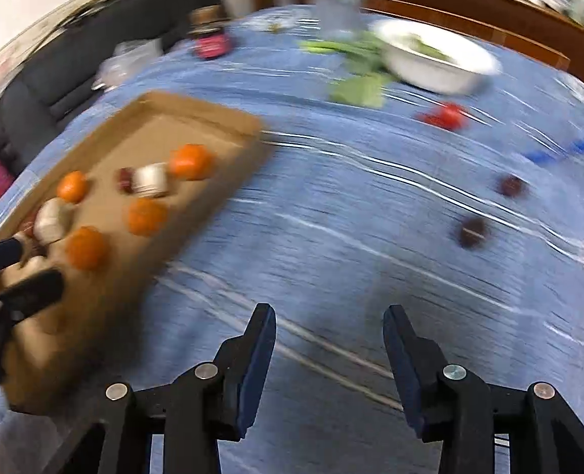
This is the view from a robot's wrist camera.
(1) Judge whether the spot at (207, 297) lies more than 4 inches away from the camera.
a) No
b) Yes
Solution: b)
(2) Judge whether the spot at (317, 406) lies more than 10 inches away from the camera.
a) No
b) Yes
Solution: a)
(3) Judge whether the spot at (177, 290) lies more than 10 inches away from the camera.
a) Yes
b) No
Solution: b)
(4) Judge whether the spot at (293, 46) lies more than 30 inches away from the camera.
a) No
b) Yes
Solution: a)
